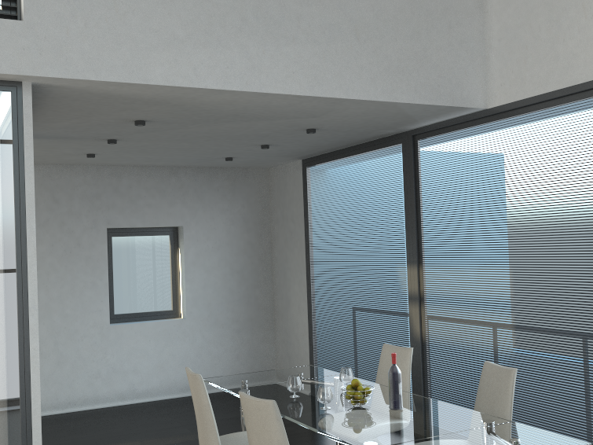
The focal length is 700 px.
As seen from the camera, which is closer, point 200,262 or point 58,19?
point 58,19

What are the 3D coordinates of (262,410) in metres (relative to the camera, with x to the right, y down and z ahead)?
(-0.17, 0.93, 3.44)

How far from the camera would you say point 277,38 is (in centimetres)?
453

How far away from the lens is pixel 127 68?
13.3ft

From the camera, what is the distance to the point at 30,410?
12.7 ft

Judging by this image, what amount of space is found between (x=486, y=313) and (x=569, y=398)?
922 millimetres

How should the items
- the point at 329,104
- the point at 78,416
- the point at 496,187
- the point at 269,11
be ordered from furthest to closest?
the point at 78,416, the point at 496,187, the point at 329,104, the point at 269,11

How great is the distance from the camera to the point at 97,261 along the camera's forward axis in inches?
305

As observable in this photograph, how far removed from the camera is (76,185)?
7.68m

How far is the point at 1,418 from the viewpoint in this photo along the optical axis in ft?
12.4

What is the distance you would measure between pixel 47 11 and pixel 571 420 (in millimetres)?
4161

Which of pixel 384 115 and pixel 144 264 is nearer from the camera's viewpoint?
pixel 384 115

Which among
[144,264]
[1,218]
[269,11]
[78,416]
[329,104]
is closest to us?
[1,218]

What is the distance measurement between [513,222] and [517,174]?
1.18ft

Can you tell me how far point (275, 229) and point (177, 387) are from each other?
88.1 inches

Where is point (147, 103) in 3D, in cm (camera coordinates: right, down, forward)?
(-100, -80, 464)

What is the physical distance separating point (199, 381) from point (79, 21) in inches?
86.9

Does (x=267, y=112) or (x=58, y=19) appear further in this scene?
(x=267, y=112)

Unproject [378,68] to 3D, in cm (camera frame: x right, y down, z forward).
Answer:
(58, -108, 489)

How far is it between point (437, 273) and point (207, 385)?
3578 mm

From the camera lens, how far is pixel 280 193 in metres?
8.51

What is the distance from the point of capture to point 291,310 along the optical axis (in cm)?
829

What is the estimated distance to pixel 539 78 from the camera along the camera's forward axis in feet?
16.0
